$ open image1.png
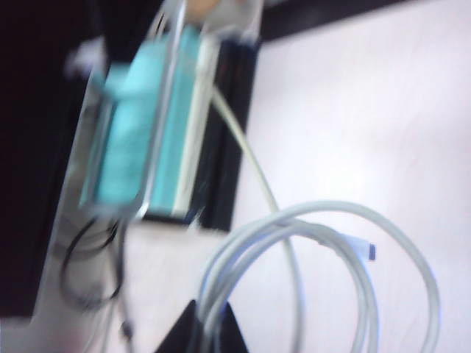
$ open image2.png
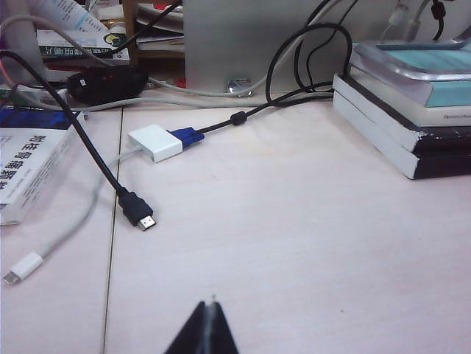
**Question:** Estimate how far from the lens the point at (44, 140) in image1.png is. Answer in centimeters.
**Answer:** 35.8cm

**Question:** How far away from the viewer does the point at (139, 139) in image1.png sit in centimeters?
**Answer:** 45.5cm

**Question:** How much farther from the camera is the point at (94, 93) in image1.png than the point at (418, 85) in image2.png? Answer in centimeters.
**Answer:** 11.4cm

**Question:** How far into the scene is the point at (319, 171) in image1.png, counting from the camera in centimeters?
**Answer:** 39.1cm

